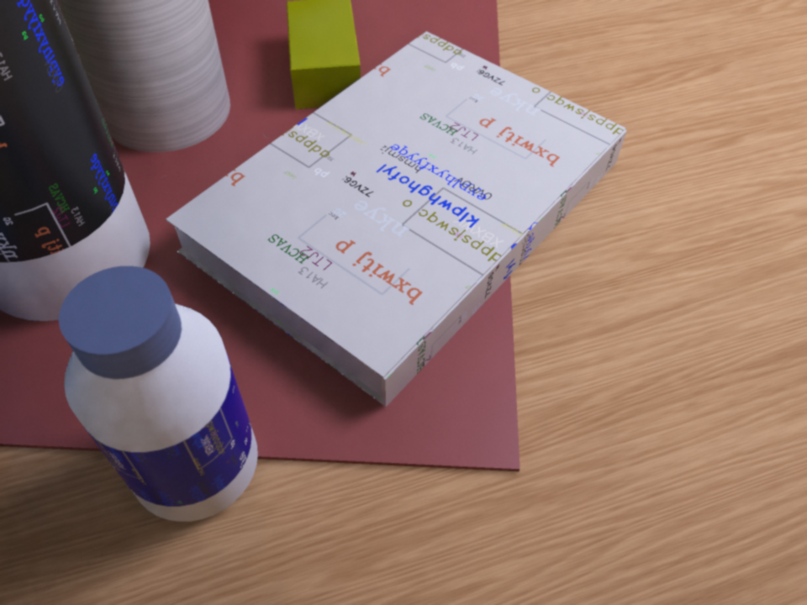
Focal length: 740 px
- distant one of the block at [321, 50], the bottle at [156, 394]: the block
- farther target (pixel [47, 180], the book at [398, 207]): the book at [398, 207]
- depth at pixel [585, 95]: 42.0 centimetres
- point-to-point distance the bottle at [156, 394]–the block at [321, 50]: 24.5 centimetres
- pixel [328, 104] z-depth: 37.3 centimetres
